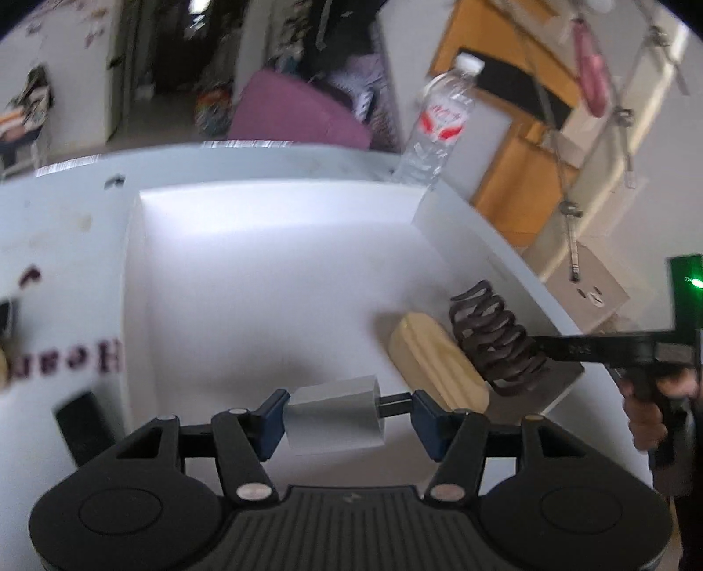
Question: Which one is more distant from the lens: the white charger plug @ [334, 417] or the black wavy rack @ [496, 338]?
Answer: The black wavy rack.

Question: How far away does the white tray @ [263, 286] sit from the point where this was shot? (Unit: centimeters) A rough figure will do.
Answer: ~24cm.

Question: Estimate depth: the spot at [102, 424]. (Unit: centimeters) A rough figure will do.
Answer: ~13cm.

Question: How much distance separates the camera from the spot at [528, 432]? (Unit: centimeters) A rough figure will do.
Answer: ~8cm.

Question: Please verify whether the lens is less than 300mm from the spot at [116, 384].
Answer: Yes.

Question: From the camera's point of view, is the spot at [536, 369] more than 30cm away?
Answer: No.

